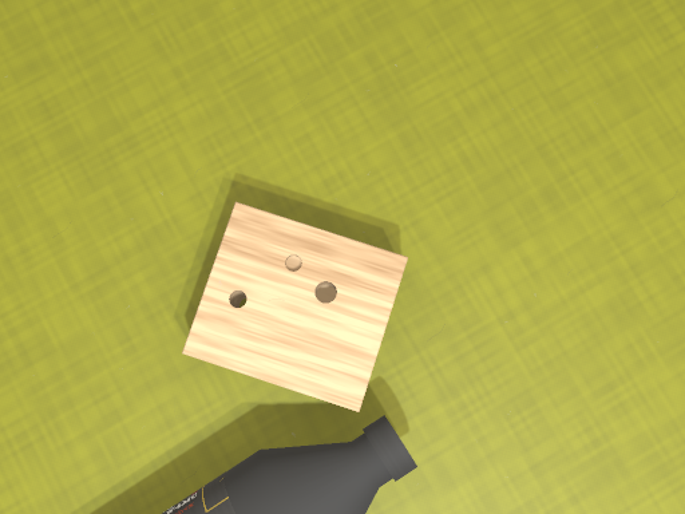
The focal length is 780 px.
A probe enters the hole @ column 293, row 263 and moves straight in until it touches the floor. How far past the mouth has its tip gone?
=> Approximately 4 mm.
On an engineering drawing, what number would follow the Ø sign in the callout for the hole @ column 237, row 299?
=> Approximately 9 mm.
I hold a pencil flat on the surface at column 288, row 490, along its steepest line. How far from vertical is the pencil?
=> Approximately 54 deg.
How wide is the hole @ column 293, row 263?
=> Approximately 9 mm.
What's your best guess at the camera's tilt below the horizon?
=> Approximately 82 deg.
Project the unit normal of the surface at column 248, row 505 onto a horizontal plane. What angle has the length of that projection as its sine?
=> Approximately 30 deg.
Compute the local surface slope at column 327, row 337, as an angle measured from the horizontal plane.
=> Approximately 0 deg.
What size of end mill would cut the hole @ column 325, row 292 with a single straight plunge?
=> Approximately 11 mm.
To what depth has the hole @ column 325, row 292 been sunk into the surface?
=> Approximately 18 mm.
